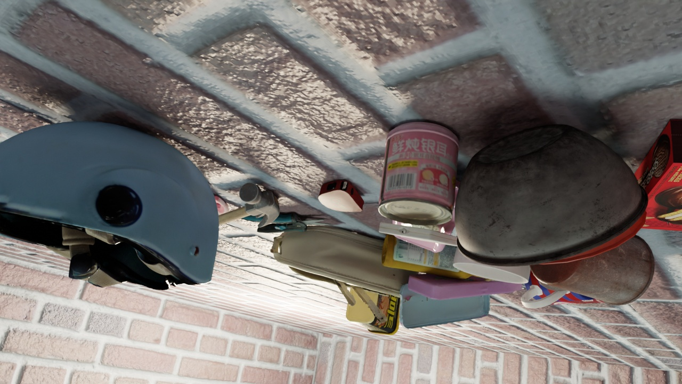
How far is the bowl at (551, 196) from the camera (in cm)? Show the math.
Edge pixels: (456, 196), (647, 196)
True span: about 15.2 cm
Span in the image = 647 - 456 = 191 px
Focal length: about 490 px
Depth = focal length * true span / span in the image = 490 * 15.2 / 191 = 39.0 cm
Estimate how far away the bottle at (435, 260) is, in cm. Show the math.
Edge pixels: (381, 259), (478, 277)
True span: about 15.5 cm
Span in the image = sqrt((478 - 381)^2 + (277 - 259)^2) = 99 px
Depth = focal length * true span / span in the image = 490 * 15.5 / 99 = 76.7 cm
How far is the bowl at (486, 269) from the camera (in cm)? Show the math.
Edge pixels: (453, 259), (529, 277)
True span: about 11.0 cm
Span in the image = sqrt((529 - 453)^2 + (277 - 259)^2) = 78 px
Depth = focal length * true span / span in the image = 490 * 11.0 / 78 = 69.1 cm
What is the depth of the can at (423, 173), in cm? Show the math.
Edge pixels: (418, 121), (418, 225)
True span: about 9.4 cm
Span in the image = 225 - 121 = 104 px
Depth = focal length * true span / span in the image = 490 * 9.4 / 104 = 44.3 cm
